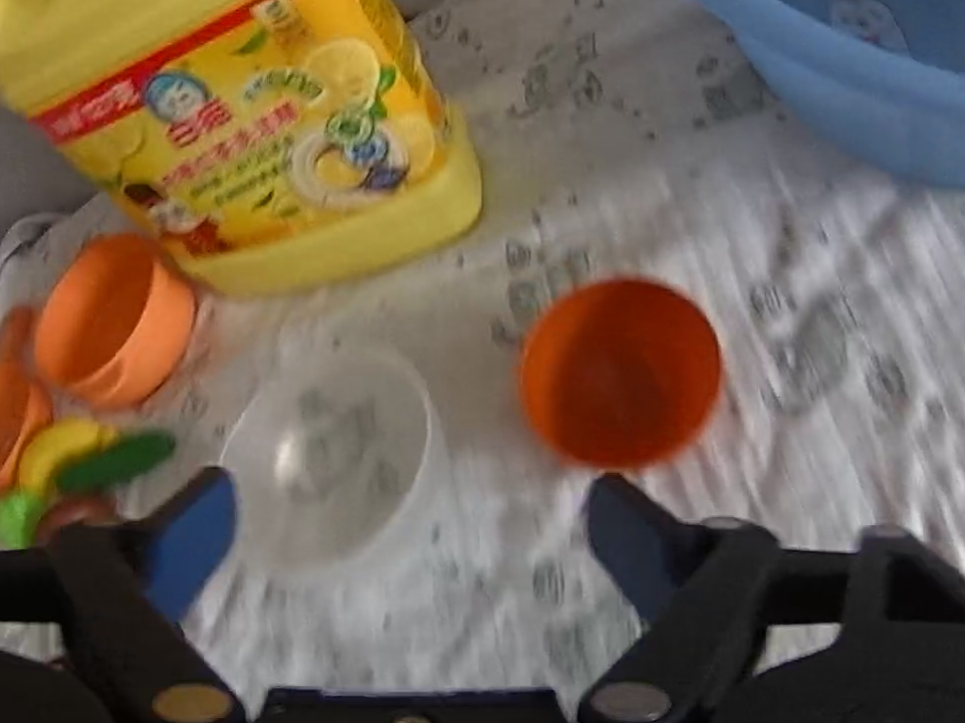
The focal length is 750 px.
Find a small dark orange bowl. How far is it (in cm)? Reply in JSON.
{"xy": [623, 359], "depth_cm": 25.0}
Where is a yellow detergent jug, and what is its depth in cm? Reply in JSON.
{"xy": [216, 56], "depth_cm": 23.7}
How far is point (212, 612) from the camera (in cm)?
28.0
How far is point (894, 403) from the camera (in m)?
0.21
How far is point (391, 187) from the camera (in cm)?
29.4
